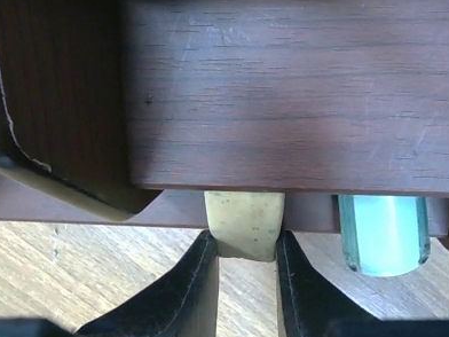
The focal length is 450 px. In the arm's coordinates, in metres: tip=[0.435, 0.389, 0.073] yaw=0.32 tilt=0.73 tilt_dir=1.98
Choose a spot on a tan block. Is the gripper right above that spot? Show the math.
Tan block: pixel (244, 222)
Where the gripper would land: (248, 241)
Gap right in the image ≈ 0.001 m
Gap up in the image ≈ 0.010 m
Image right, in the arm's axes = (cos(yaw), sin(yaw)) = (cos(0.32), sin(0.32)) = (0.949, 0.315)
Image up, in the arm's axes = (-sin(yaw), cos(yaw)) = (-0.315, 0.949)
Move = gap right * image right + gap up * image up = 0.001 * (0.949, 0.315) + 0.010 * (-0.315, 0.949) = (-0.002, 0.010) m
New position = tip + move = (0.435, 0.389) + (-0.002, 0.010) = (0.433, 0.399) m
Length of the move = sqrt((-0.002)^2 + 0.010^2) = 0.010 m
Lined up (within 0.02 m)? 0.010 < 0.02, so yes
